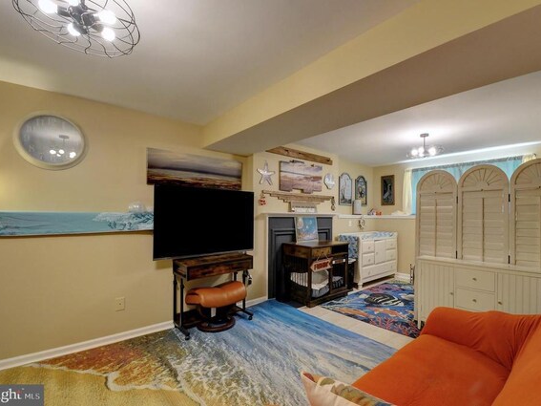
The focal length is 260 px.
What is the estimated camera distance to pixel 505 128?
3136mm

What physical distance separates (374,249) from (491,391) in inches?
138

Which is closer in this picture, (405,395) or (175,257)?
(405,395)

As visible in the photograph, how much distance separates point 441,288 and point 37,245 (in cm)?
396

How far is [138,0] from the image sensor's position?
1384 mm

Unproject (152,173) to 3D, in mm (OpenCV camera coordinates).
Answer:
(-1328, -334, 2965)

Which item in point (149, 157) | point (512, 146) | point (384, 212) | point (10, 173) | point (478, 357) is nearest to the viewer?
point (478, 357)

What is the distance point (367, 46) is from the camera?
1525mm

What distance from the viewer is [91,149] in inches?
105

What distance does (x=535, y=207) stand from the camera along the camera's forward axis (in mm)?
2240

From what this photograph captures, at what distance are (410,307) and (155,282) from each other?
3343mm

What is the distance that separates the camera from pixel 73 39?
174 cm

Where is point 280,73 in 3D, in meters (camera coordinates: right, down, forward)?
(0.09, -1.04, 2.04)

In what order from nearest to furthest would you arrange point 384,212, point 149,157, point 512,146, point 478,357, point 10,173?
1. point 478,357
2. point 10,173
3. point 149,157
4. point 512,146
5. point 384,212

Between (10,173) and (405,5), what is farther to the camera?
(10,173)

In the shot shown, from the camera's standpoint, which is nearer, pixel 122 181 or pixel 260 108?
pixel 260 108

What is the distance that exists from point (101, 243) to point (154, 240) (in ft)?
1.63

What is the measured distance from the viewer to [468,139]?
364 cm

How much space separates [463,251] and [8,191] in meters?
4.42

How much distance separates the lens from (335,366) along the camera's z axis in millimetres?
2158

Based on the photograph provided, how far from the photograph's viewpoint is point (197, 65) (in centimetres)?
199

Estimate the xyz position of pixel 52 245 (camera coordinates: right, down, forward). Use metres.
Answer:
(-2.00, 0.40, 2.46)

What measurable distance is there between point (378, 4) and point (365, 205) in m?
4.79
